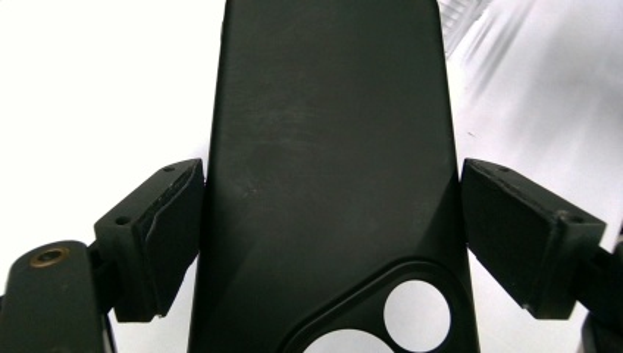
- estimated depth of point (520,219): 67 millimetres.
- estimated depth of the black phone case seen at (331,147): 90 millimetres.
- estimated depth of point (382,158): 90 millimetres.
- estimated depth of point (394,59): 98 millimetres.
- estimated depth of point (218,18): 268 millimetres.
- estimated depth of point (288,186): 88 millimetres.
